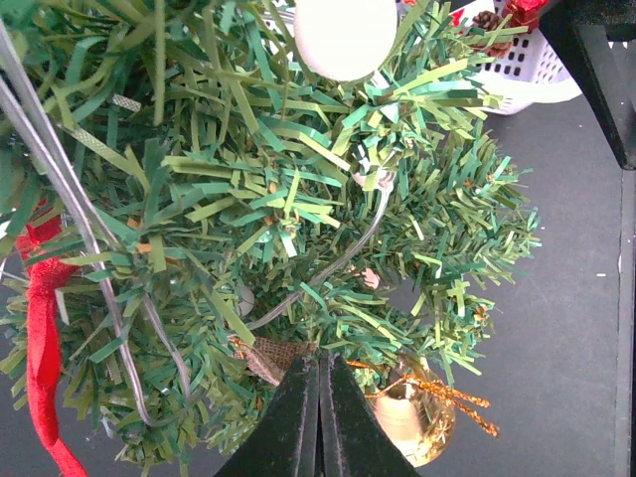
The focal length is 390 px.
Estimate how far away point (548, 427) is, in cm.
33.7
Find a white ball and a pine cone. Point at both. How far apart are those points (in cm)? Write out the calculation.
White ball: pixel (345, 35), depth ≈ 5.6 cm
Pine cone: pixel (487, 20), depth ≈ 36.6 cm
Gap across the image ≈ 23.7 cm
Depth gap = 36.6 - 5.6 = 31.0 cm
Distance = √(gap across the image² + depth gap²) = √(23.7² + 31.0²) = 39.0 cm
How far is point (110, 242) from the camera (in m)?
0.074
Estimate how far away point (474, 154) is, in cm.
13.5
